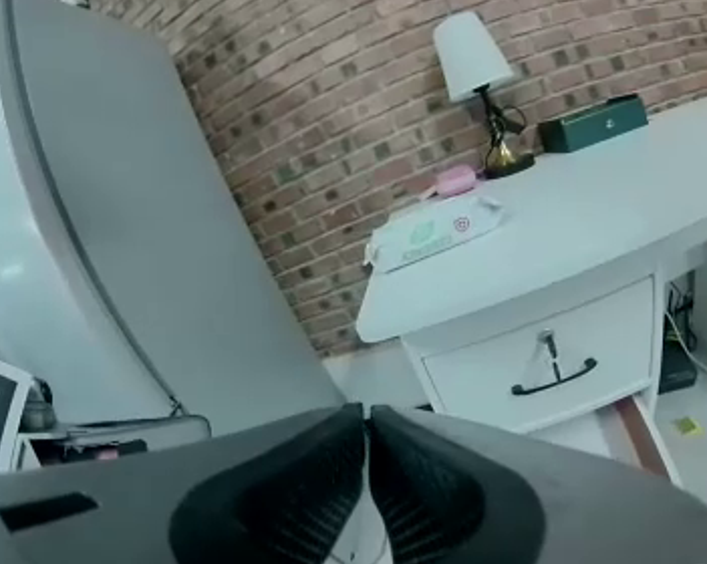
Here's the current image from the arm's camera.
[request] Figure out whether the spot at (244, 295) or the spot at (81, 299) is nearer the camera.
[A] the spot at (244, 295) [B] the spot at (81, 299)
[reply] [B]
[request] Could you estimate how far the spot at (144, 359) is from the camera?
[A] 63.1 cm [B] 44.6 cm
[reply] [B]
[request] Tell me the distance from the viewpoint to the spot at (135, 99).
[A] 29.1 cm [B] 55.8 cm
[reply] [B]
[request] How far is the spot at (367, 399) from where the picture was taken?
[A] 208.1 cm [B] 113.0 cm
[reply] [B]
